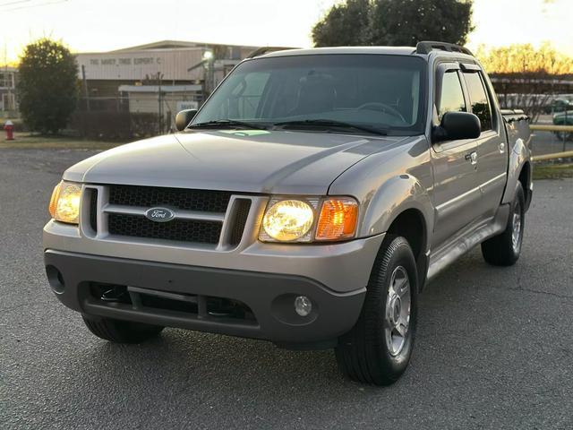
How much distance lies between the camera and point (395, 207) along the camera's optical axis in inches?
141

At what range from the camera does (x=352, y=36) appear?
34.8m

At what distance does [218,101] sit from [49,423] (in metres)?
2.67

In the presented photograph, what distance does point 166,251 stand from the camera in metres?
3.30

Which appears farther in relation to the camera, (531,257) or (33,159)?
(33,159)

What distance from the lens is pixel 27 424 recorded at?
3.25 m

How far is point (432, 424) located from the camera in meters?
3.29

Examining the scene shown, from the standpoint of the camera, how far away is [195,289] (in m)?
3.26

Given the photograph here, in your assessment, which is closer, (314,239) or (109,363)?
(314,239)

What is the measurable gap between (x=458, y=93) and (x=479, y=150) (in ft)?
1.50

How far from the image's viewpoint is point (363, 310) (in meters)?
3.45

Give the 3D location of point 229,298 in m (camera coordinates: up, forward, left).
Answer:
(-0.40, 3.24, 0.27)

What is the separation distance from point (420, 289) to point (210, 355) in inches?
52.3

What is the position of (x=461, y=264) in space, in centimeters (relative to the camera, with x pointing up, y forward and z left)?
(-49, 670, -171)

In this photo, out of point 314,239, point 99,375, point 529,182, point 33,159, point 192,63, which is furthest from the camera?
point 192,63

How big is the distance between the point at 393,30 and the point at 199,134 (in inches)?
1081

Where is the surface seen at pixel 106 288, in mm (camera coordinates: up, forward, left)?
(-392, 3686, 963)

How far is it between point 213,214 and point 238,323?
0.55 metres

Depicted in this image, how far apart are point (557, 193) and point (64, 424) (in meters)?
10.8

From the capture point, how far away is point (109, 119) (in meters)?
26.7

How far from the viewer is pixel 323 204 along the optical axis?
3223 mm

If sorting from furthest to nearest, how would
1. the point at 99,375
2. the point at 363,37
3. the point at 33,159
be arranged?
the point at 363,37 → the point at 33,159 → the point at 99,375

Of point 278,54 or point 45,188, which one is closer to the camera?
point 278,54
